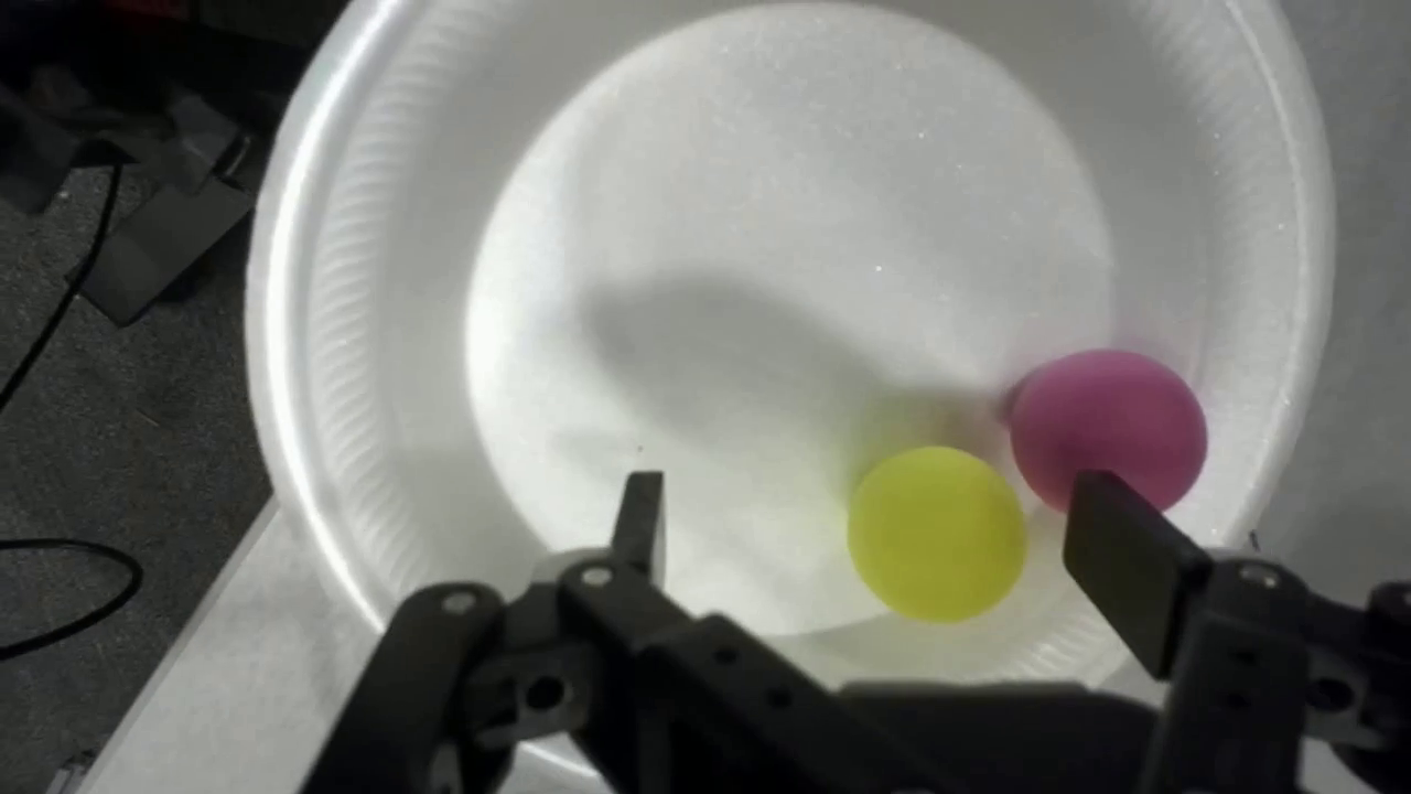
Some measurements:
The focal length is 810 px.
Find the true width of the yellow ball seen at (936,534). Give it in cm. Digits only. -> 4.0
How much distance lies between the yellow ball seen at (936,534) and the pink ball seen at (1115,425), point to point? Give it in cm. Digits only. -> 4.5
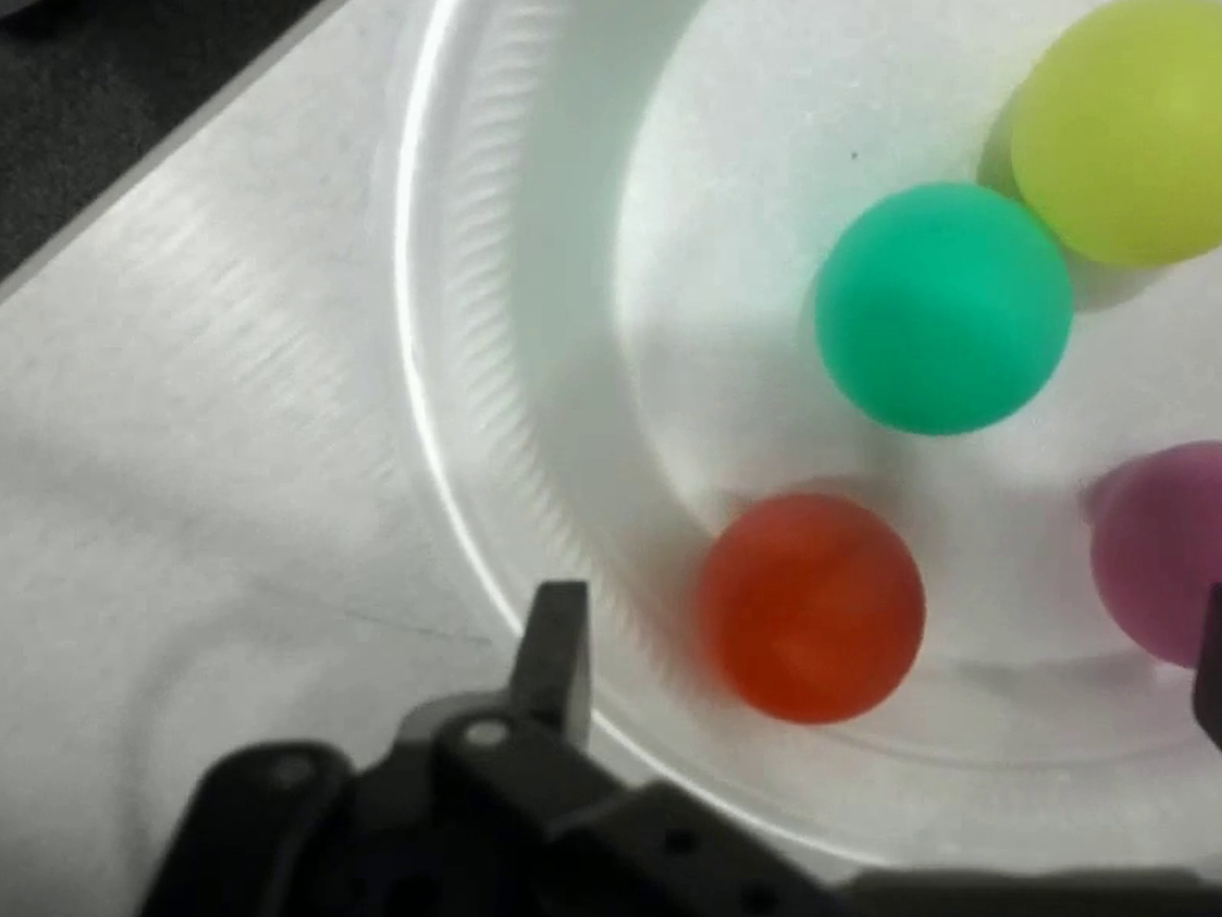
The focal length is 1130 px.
Find the true width of the red ball seen at (813,607). Give it in cm. Digits only. -> 4.0
How much distance lies between the plate seen at (482,226) and the pink ball seen at (1205,548), point to point? Give it in cm. Digits only. -> 12.6
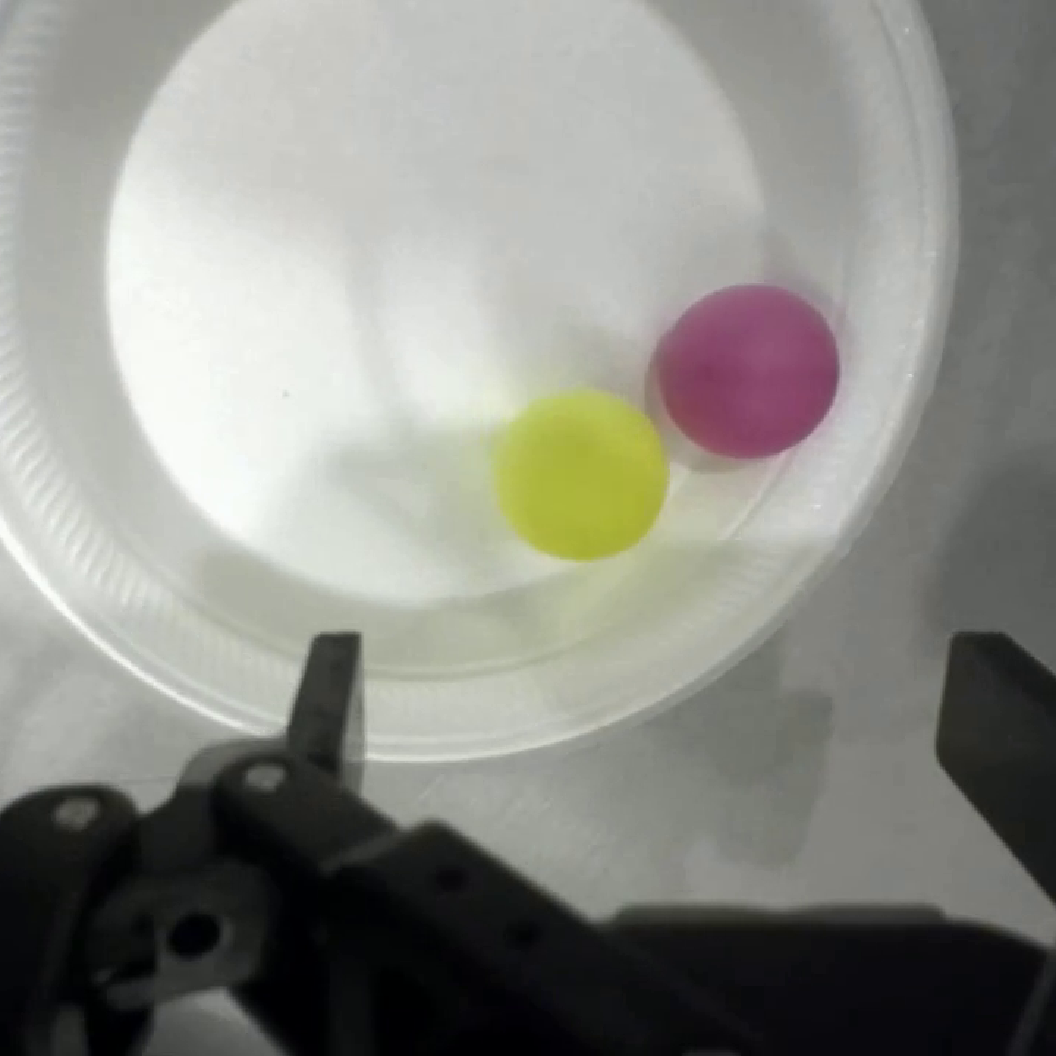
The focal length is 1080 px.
Find the true width of the purple ball. Give it in cm. Digits only. -> 4.1
How much distance lies between the white plate seen at (407,162) and the purple ball seen at (748,371), point to point? Give it in cm. Digits only. -> 8.9
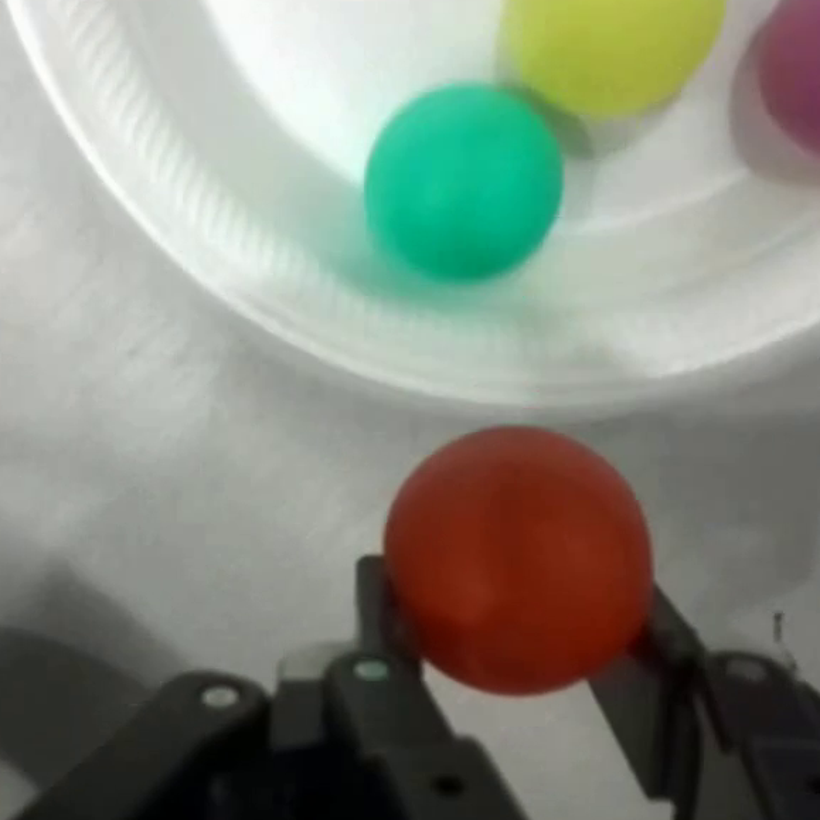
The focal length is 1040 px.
Find the true width of the green ball seen at (462,183). Give it in cm. Digits only. -> 3.9
How much distance lies between the green ball seen at (462,183) and the yellow ball seen at (615,44), point to point? Give it in cm. Digits only. -> 3.6
